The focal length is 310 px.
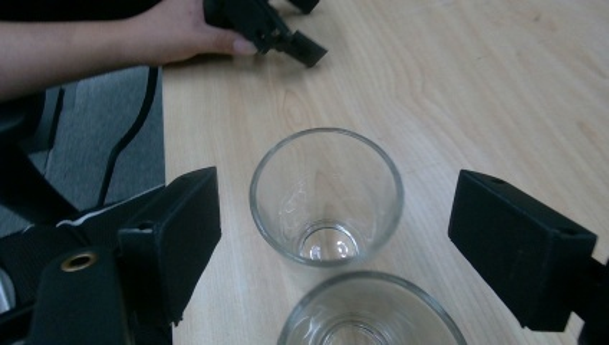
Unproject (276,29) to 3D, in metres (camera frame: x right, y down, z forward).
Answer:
(-0.024, -0.123, 0.268)

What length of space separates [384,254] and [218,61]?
0.848 ft

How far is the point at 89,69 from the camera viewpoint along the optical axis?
310 mm

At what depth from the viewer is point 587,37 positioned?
30.8cm

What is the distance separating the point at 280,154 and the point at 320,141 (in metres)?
0.02

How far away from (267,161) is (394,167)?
0.183 ft

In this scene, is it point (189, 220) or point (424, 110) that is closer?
point (189, 220)

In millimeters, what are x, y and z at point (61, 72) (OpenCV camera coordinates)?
(-239, -98, 304)

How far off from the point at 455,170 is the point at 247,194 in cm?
16.8

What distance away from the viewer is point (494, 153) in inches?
9.99

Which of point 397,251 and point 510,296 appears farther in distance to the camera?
point 397,251

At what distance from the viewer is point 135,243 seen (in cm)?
6.3

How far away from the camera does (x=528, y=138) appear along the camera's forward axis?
258mm

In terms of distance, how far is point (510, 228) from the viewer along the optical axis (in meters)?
0.07

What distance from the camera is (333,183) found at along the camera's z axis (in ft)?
0.59

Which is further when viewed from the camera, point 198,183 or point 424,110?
point 424,110

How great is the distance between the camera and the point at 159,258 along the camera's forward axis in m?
0.06
